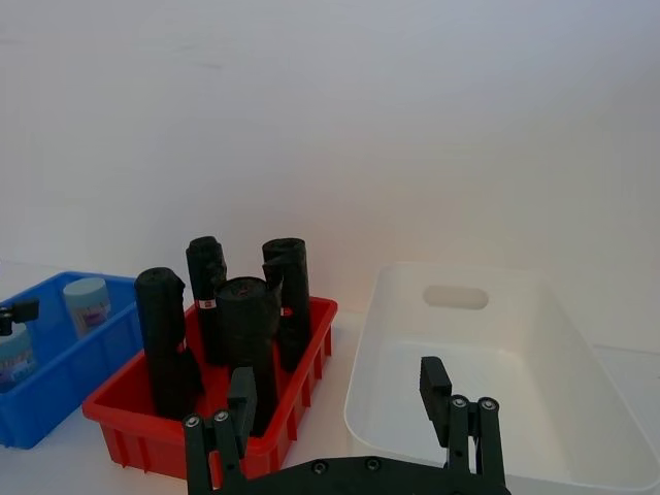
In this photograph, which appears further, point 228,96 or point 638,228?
point 228,96

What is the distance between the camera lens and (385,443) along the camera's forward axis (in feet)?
1.32

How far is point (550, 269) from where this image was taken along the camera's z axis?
1.717 feet

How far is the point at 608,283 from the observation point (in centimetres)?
50.9

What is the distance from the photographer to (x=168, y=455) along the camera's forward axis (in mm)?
350

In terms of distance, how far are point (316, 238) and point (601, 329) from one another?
406 millimetres

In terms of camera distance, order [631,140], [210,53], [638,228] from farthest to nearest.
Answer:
[210,53] > [638,228] > [631,140]

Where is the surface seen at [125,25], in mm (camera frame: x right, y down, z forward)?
(-282, -310, 559)

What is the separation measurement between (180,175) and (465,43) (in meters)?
0.43

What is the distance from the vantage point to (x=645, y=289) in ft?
1.64

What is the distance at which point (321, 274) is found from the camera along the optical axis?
0.62 metres

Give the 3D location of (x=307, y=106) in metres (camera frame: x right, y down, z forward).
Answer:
(-0.027, -0.186, 0.533)

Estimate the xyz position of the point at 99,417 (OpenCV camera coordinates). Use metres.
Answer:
(-0.194, 0.144, 0.342)

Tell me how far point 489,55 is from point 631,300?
353mm

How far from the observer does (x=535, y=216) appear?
50.3cm

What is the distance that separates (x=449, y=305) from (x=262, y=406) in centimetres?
27.0

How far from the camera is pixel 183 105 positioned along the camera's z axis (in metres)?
0.58

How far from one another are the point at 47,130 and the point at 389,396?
2.191 feet

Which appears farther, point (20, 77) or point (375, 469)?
point (20, 77)

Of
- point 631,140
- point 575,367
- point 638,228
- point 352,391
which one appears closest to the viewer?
point 352,391

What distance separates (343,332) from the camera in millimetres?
581

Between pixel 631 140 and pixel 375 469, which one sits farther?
pixel 631 140

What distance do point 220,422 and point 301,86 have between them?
0.47 m
